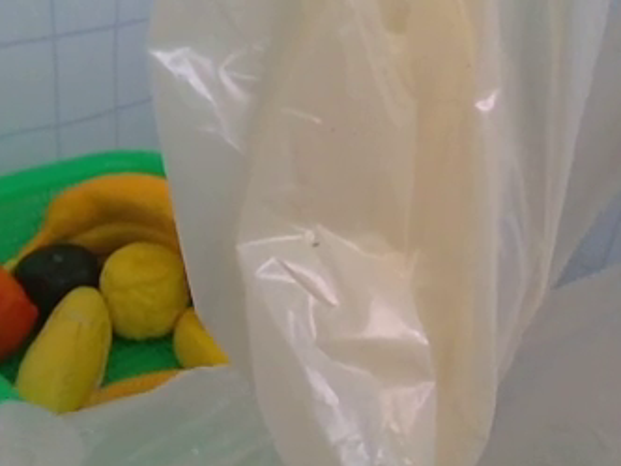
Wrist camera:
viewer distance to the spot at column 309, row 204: 6.3 cm.
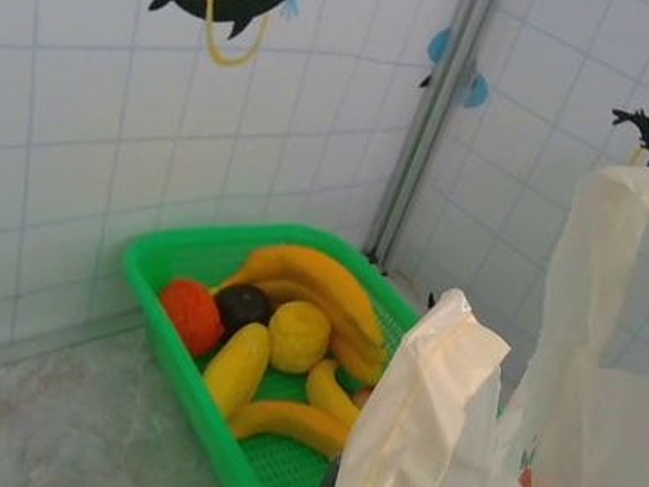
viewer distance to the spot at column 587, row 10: 74.4 cm.
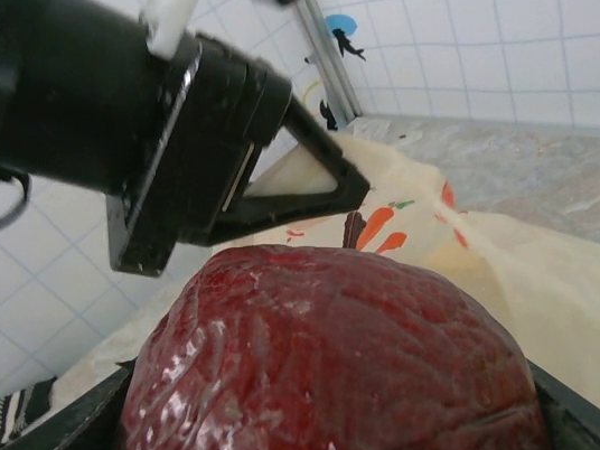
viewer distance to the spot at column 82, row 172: 12.7 cm.
